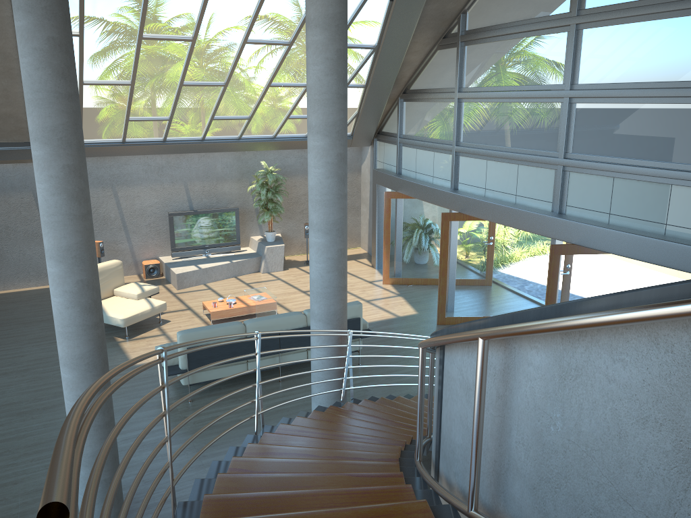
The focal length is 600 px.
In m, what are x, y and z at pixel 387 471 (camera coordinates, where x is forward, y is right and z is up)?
(3.33, 0.23, -1.19)

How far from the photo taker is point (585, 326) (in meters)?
1.54

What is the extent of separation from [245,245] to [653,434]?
43.6ft

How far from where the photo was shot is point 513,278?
1026 centimetres

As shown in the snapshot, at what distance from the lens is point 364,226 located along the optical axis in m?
15.4

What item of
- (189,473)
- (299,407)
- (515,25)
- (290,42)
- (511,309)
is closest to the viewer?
(189,473)

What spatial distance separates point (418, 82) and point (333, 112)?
21.5ft

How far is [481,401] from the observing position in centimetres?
217

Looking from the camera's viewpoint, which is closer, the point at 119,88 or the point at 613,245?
the point at 613,245

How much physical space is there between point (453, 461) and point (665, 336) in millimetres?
1653

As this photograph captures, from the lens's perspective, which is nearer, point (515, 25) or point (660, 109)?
point (660, 109)

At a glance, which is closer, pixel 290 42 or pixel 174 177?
pixel 290 42

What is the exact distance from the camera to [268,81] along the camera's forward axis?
34.4 ft

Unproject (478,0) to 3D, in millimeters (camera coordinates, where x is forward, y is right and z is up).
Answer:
(9332, 2068, 4035)

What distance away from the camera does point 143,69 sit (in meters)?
9.30

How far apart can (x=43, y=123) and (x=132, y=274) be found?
9343mm

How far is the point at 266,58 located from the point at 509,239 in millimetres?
4997

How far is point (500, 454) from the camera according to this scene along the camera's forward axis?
7.42 feet

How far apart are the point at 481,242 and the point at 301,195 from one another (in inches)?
233

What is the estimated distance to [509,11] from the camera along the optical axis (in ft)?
28.5

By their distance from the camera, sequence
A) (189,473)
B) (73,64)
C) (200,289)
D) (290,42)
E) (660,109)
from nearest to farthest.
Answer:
(73,64) < (189,473) < (660,109) < (290,42) < (200,289)

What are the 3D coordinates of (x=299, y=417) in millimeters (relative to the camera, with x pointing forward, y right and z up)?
(4884, -372, -1292)

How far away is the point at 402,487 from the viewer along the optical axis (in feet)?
9.17
